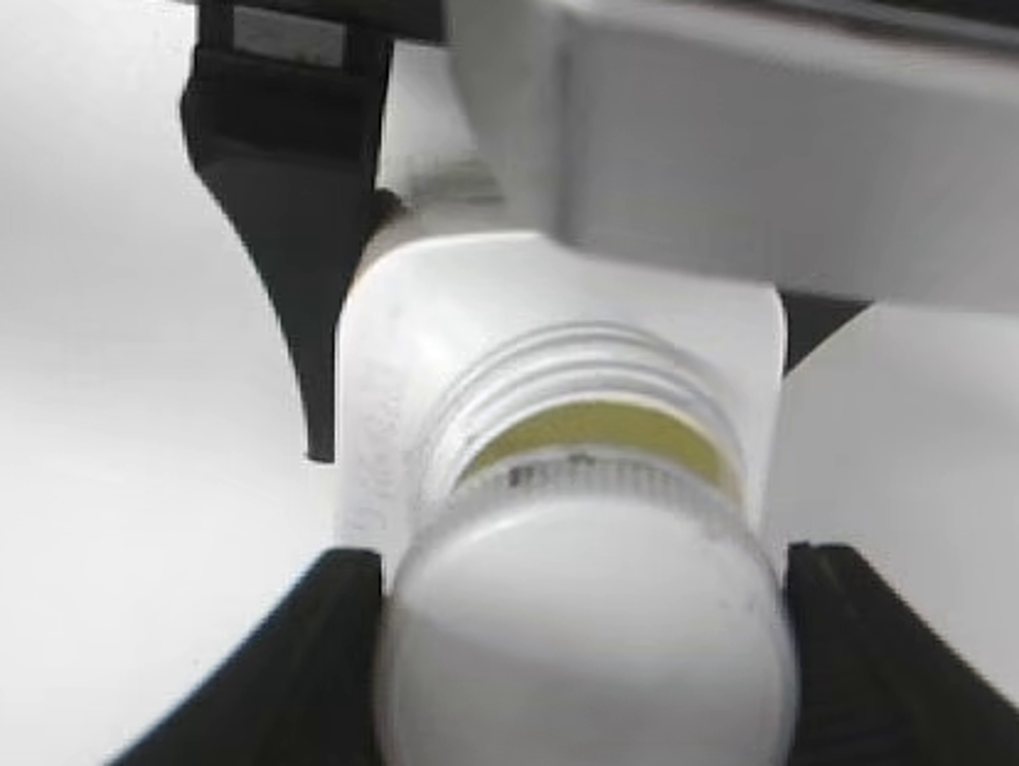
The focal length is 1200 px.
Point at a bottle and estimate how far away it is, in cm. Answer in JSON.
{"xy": [559, 412], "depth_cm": 13.6}
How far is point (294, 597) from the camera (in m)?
0.105
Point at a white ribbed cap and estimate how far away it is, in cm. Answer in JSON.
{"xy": [587, 676], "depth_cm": 11.0}
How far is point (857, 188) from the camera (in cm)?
8.4
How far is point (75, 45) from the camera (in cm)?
22.8
